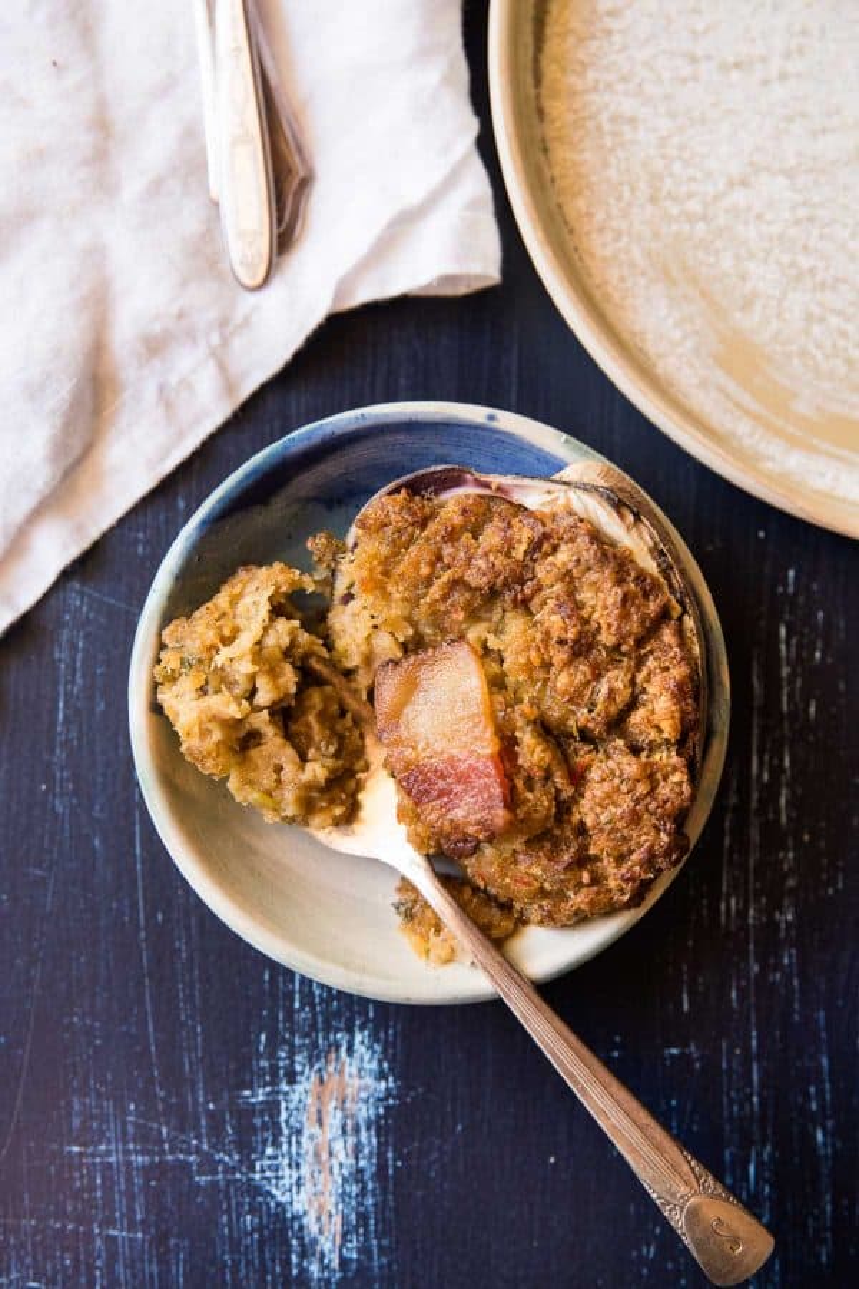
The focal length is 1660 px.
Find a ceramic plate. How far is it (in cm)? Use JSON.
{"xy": [284, 858], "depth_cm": 35.6}
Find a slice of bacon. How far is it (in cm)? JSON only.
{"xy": [445, 744], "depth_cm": 32.6}
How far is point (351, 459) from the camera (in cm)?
35.2
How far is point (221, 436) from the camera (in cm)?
37.8
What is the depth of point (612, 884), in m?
0.326
